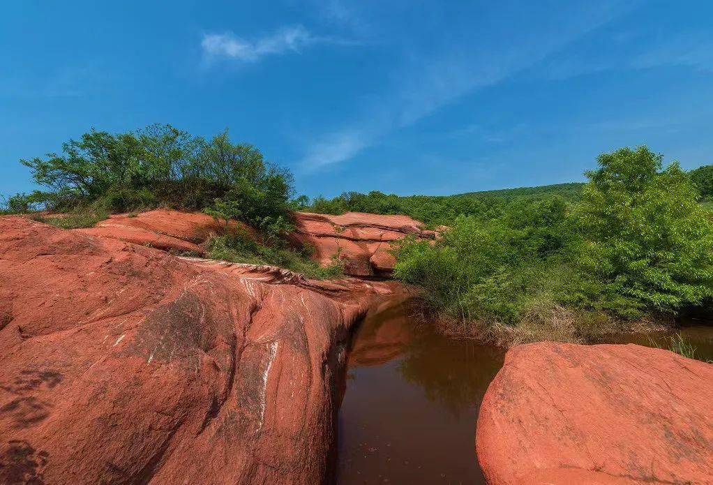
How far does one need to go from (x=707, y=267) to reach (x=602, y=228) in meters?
2.82

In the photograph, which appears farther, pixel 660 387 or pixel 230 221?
pixel 230 221

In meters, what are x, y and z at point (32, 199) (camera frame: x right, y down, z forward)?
(-12.86, -1.69, 12.16)

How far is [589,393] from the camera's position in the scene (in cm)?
374

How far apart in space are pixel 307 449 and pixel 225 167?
14971mm

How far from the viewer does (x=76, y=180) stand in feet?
42.3

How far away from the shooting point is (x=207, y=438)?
277 cm

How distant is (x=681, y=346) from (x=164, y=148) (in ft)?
65.0

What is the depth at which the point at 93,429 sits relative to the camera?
221cm

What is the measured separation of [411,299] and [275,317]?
36.1 feet

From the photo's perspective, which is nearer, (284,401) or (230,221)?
(284,401)

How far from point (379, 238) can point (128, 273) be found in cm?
2144

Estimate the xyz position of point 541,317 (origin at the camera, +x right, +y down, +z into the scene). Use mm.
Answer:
(5177, 2094, 8594)

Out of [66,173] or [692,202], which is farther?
[66,173]

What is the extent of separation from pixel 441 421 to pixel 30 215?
15.0 metres

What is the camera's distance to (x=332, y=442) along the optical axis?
14.7 ft

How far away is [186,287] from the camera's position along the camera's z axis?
13.4ft

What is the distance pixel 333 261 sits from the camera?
20.7 m

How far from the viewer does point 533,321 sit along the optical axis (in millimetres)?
8672

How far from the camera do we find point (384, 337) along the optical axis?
36.2 feet

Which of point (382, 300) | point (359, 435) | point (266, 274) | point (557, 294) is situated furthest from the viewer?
point (382, 300)

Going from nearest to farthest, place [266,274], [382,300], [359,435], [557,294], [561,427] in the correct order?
1. [561,427]
2. [359,435]
3. [266,274]
4. [557,294]
5. [382,300]

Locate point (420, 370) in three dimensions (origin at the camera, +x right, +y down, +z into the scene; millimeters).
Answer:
(1626, 3251, 7801)
